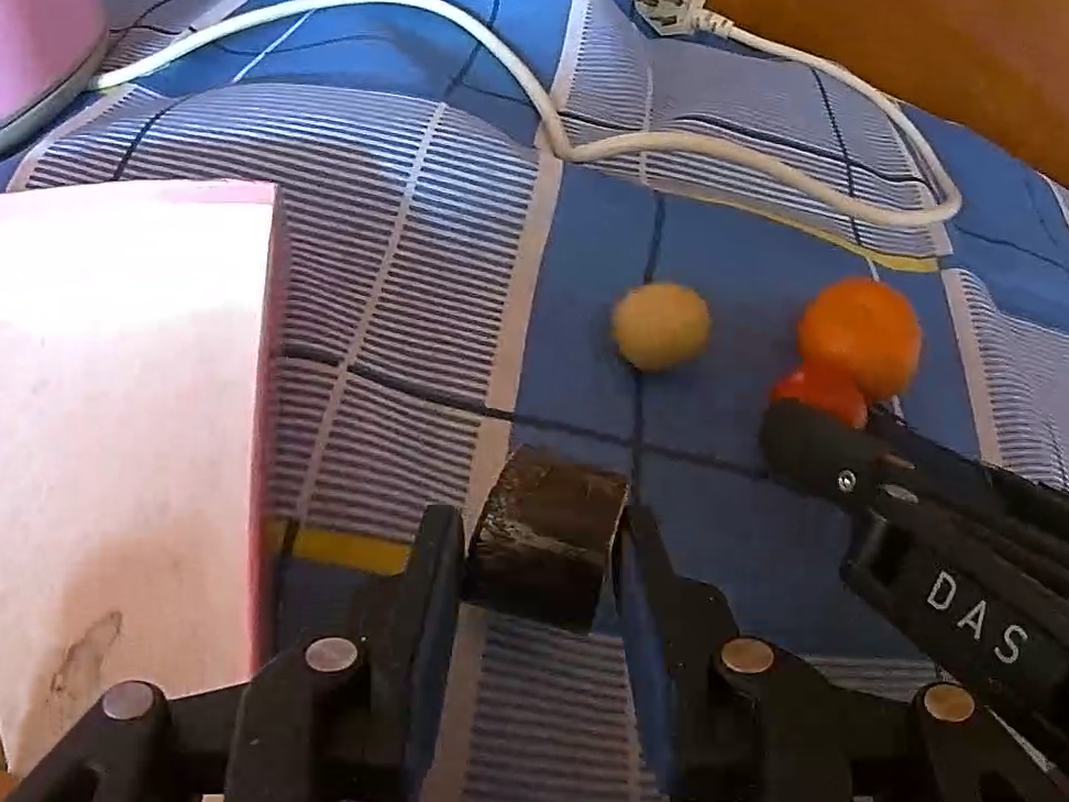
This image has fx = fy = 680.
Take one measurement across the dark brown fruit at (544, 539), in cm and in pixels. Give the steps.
Physical span ≈ 3.1 cm
Edges: (521, 616), (570, 459)
Span in the image = sqrt((570 - 521)^2 + (616 - 459)^2) = 164 px
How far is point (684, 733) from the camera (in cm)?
6.5
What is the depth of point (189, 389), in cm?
14.9
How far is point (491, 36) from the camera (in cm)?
28.3
